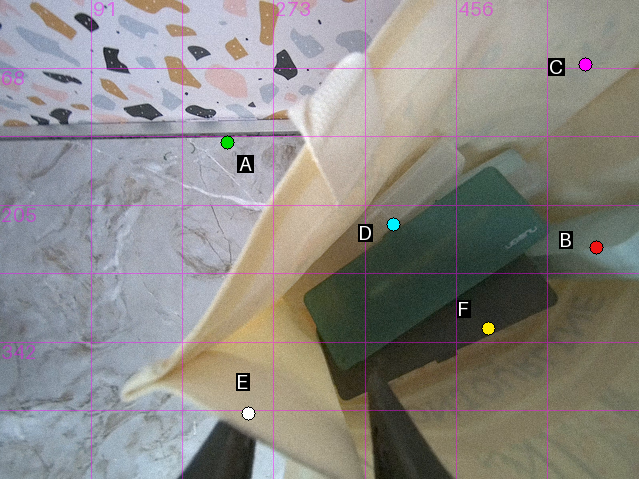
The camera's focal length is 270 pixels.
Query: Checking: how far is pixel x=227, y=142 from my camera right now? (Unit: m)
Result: 0.427 m
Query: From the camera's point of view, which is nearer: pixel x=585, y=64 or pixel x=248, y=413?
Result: pixel x=248, y=413
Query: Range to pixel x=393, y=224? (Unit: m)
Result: 0.243 m
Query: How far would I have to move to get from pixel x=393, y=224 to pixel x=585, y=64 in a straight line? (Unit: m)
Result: 0.166 m
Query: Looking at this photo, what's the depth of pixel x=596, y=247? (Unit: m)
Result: 0.193 m
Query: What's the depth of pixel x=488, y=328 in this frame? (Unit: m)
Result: 0.222 m
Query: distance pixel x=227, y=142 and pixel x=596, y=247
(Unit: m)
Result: 0.443 m
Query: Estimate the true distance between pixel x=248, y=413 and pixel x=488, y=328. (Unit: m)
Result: 0.219 m
